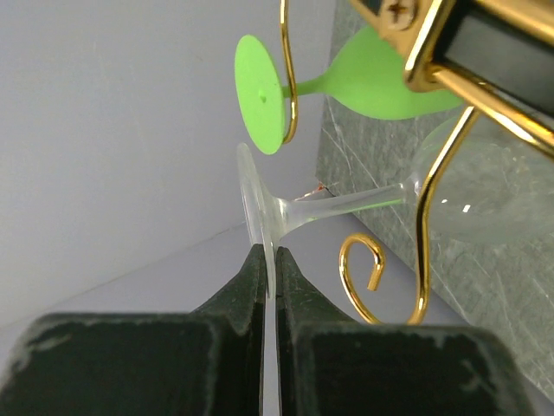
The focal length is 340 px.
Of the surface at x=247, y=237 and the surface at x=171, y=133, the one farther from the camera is the surface at x=247, y=237.
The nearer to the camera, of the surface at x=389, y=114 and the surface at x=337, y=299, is the surface at x=389, y=114.
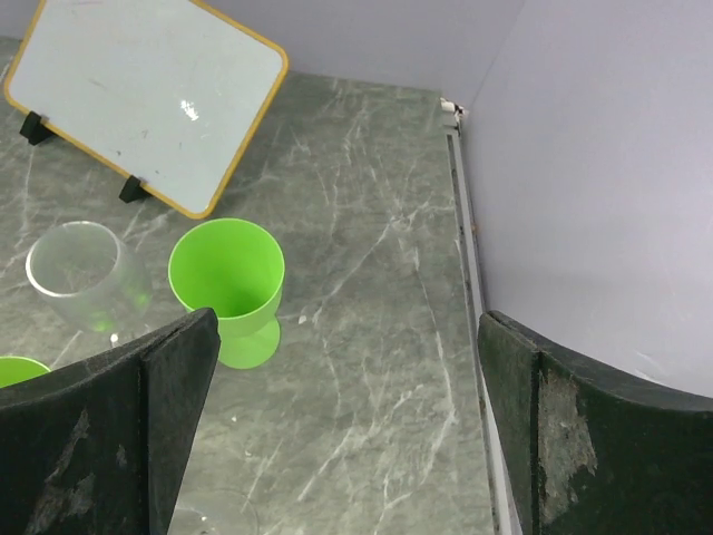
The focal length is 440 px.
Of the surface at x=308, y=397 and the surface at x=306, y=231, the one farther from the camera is the surface at x=306, y=231.
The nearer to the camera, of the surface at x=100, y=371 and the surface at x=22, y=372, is the surface at x=100, y=371.
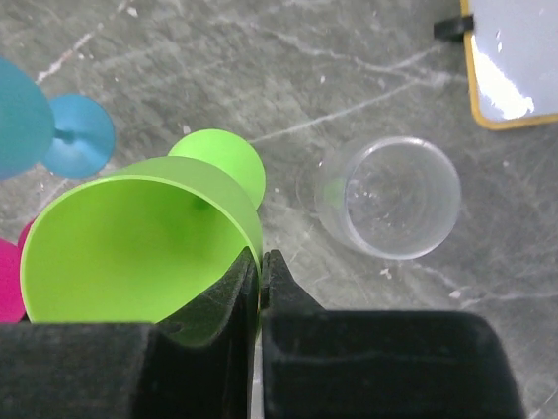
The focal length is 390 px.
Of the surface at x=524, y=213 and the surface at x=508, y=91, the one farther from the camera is the surface at x=524, y=213.
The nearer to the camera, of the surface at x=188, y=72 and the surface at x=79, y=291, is the surface at x=79, y=291.
